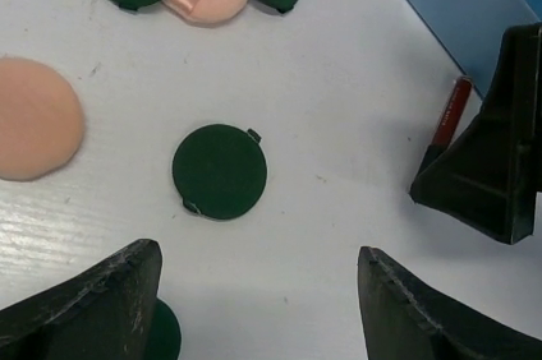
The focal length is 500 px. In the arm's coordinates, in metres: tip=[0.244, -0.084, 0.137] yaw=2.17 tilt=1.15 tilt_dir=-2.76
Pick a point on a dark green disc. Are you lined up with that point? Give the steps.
Dark green disc: at (220, 167)
Where the gripper would land if lowered vertically: (159, 276)
Gap right in the image ≈ 0.028 m
Gap up in the image ≈ 0.059 m
Image right, in the arm's axes = (cos(yaw), sin(yaw)) = (cos(2.17), sin(2.17)) = (-0.564, 0.826)
Image up, in the arm's axes = (-sin(yaw), cos(yaw)) = (-0.826, -0.564)
Move = gap right × image right + gap up × image up = 0.028 × (-0.564, 0.826) + 0.059 × (-0.826, -0.564) = (-0.065, -0.010) m
Target = tip + move = (0.244, -0.084) + (-0.065, -0.010) = (0.179, -0.094) m
Length of the move = √((-0.065)² + (-0.010)²) = 0.066 m
Lined up (within 0.02 m)? 0.066 ≥ 0.02, so no
